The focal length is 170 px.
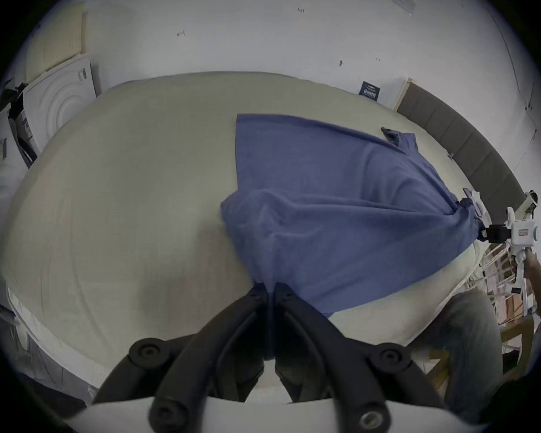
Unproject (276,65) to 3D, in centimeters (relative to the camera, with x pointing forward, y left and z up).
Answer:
(73.5, -3.0, 88.8)

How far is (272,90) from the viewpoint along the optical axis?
48.9cm

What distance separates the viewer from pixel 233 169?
9.11 inches

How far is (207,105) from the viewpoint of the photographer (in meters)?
0.342

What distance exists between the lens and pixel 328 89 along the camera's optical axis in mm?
720

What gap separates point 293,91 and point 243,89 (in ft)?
0.631

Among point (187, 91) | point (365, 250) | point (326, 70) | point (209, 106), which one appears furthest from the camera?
point (326, 70)

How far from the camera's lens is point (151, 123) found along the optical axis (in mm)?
272

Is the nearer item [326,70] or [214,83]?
[214,83]

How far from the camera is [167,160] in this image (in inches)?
8.47

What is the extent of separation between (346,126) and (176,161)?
417 mm

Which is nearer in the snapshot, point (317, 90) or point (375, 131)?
point (375, 131)

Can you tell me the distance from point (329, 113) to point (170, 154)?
0.446 m

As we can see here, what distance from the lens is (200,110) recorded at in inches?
12.57

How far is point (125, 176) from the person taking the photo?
187mm

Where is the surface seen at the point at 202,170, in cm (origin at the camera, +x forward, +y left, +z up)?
(21.9, 9.6, 6.4)

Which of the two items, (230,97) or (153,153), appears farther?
(230,97)

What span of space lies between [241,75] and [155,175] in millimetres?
778

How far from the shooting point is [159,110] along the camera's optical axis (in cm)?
31.2

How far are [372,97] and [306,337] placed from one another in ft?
4.906

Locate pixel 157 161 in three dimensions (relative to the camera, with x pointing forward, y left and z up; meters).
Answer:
(0.211, 0.171, 0.082)

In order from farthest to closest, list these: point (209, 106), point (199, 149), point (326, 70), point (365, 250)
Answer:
point (326, 70)
point (209, 106)
point (199, 149)
point (365, 250)

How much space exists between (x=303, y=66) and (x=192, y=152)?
40.11 inches
